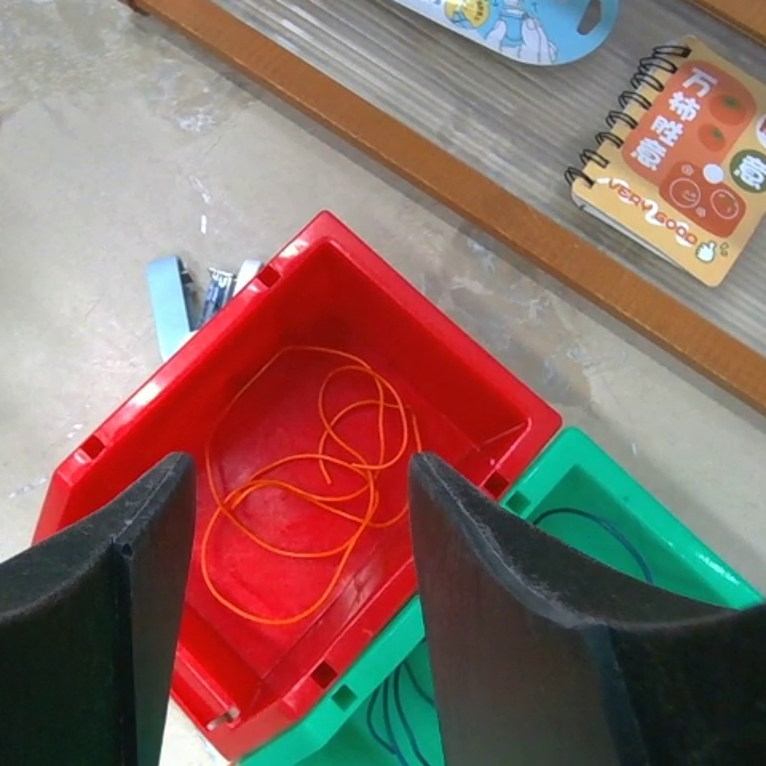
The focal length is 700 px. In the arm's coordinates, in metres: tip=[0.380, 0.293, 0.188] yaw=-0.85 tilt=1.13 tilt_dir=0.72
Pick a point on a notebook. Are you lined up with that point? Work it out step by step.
Notebook: at (687, 168)
Going straight down, the gripper lands at: (306, 514)
Gap right in the image ≈ 0.176 m
Gap up in the image ≈ 0.156 m
Image right, in the arm's axes = (cos(yaw), sin(yaw)) = (cos(-0.85), sin(-0.85)) = (0.660, -0.751)
Image up, in the arm's axes = (-sin(yaw), cos(yaw)) = (0.751, 0.660)
Move = gap right · image right + gap up · image up = 0.176 · (0.660, -0.751) + 0.156 · (0.751, 0.660) = (0.233, -0.029) m
New position = tip + move = (0.380, 0.293) + (0.233, -0.029) = (0.613, 0.264) m
Distance to move = √(0.233² + (-0.029)²) = 0.235 m
Lined up (within 0.02 m)? 0.235 ≥ 0.02, so no
